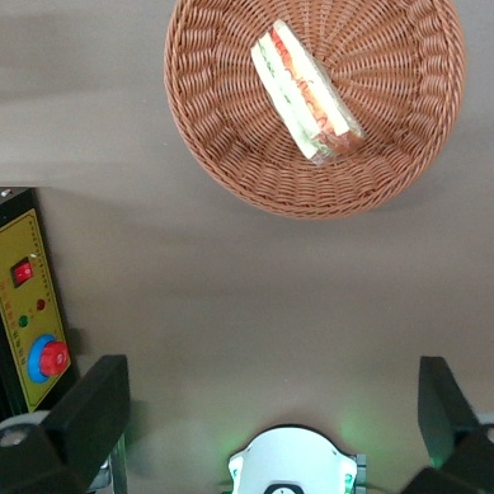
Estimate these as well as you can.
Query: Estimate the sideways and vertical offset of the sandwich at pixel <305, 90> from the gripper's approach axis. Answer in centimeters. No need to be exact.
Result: Right: 1 centimeter, up: 11 centimeters.
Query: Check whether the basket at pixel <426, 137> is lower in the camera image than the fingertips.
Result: No.
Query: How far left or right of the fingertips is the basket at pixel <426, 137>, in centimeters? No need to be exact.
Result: Right: 13 centimeters.
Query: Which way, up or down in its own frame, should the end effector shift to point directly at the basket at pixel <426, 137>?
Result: You'd move up.
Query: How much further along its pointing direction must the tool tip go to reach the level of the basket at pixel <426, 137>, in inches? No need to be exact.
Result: Around 14 inches.
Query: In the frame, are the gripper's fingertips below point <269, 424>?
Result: No.
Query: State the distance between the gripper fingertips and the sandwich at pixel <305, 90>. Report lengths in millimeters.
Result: Around 326 millimeters.
